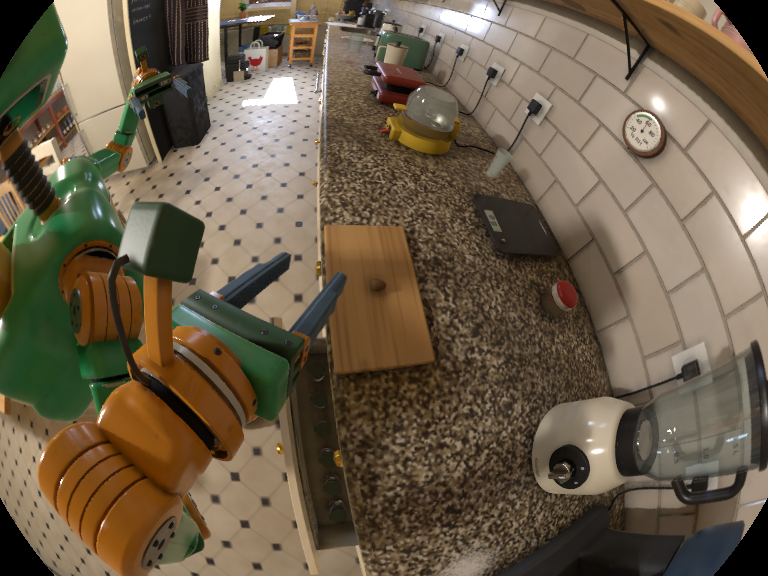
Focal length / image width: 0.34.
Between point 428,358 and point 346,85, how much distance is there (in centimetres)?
96.7

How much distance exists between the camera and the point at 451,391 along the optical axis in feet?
1.16

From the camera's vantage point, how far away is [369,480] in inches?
10.69

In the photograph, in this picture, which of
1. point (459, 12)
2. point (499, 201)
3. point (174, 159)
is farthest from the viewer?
point (174, 159)

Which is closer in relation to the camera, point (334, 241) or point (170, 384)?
point (170, 384)

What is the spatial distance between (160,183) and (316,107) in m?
1.76

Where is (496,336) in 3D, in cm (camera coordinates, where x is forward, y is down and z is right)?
(41.4, 8.2, 19.0)

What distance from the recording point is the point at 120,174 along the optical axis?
4.510 feet

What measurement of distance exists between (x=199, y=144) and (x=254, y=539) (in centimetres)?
284.0

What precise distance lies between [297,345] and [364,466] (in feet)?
0.80

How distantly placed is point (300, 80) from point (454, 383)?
393.5cm

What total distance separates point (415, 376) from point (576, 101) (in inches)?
30.27

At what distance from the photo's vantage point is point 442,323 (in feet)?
1.32

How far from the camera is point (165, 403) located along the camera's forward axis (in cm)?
7.1

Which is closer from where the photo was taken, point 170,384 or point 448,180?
point 170,384

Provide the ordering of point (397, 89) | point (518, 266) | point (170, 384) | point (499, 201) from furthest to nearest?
point (397, 89) → point (499, 201) → point (518, 266) → point (170, 384)

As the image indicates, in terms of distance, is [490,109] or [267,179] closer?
[490,109]

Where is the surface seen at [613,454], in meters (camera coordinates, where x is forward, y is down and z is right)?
(0.198, 0.214, 0.296)

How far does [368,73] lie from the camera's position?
653 mm

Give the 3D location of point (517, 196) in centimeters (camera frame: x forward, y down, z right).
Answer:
(64.5, -25.7, 37.5)

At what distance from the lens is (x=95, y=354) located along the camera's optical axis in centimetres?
12.2

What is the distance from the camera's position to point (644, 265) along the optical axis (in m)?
0.35

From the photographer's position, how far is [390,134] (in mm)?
601
